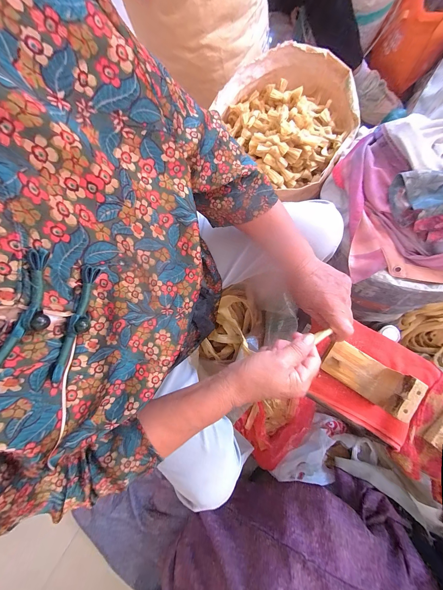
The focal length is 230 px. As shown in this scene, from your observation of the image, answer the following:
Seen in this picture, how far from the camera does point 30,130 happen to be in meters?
0.110

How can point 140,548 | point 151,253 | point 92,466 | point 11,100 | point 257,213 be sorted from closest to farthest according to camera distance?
1. point 11,100
2. point 151,253
3. point 92,466
4. point 257,213
5. point 140,548

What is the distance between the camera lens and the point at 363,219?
39.9cm

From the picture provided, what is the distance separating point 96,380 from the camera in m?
0.182

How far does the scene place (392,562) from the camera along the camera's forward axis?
0.450 meters

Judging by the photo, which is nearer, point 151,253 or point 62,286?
point 62,286

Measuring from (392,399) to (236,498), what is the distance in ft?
1.786

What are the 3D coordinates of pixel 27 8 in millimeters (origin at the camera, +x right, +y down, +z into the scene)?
(-90, -133, 106)

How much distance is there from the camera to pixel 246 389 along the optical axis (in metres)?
0.250

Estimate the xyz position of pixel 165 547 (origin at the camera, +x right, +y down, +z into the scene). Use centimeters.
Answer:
(-16.7, 75.7, 68.4)

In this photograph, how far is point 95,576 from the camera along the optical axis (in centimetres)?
101.5

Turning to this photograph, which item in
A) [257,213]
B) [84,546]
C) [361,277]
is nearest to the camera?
[257,213]

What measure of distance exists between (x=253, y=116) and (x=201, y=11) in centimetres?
24.5

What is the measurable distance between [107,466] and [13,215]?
9.87 inches

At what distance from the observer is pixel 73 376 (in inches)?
6.73

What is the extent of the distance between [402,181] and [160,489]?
1011mm

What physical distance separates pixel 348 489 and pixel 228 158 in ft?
2.557

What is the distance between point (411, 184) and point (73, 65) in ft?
1.459

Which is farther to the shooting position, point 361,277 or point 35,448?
point 361,277

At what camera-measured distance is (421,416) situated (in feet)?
1.209

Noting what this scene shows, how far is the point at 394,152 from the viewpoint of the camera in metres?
0.369

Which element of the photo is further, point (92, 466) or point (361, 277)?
point (361, 277)

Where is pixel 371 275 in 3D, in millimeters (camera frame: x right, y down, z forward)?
(275, -36, 419)
